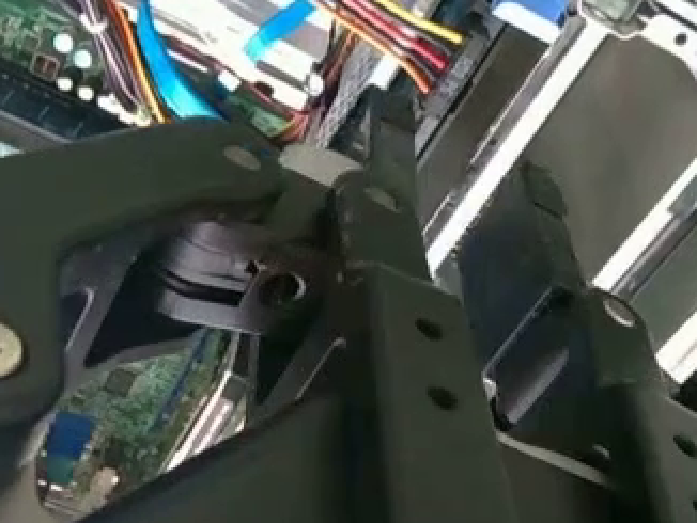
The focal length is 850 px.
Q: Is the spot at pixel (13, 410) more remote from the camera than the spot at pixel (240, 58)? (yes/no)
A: No
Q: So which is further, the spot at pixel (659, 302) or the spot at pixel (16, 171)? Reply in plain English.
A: Of the pair the spot at pixel (659, 302) and the spot at pixel (16, 171), the one farther out is the spot at pixel (659, 302).
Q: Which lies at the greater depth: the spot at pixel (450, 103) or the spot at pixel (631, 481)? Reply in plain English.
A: As for the spot at pixel (450, 103) and the spot at pixel (631, 481), the farther away is the spot at pixel (450, 103).
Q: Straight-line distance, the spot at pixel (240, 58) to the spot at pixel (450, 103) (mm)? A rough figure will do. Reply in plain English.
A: Taking depth into account, the spot at pixel (240, 58) and the spot at pixel (450, 103) are 122 millimetres apart.
